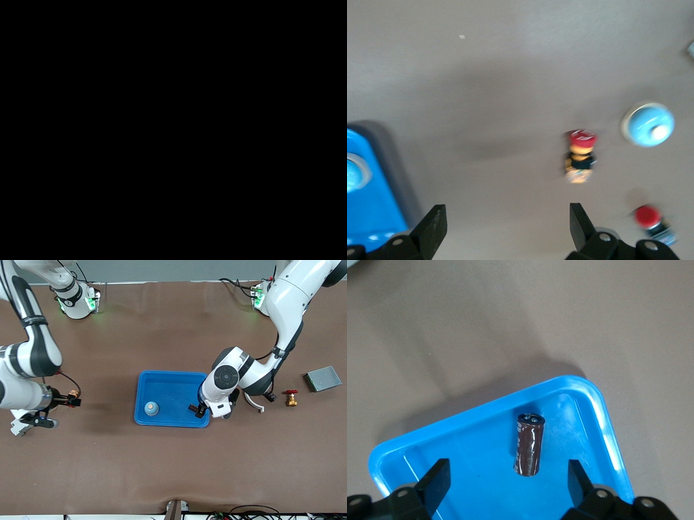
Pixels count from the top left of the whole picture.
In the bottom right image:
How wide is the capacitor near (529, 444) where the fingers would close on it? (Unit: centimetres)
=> Roughly 2.4 centimetres
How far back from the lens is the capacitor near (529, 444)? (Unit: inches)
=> Roughly 8.3 inches
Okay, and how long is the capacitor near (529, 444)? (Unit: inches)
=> Roughly 2.6 inches
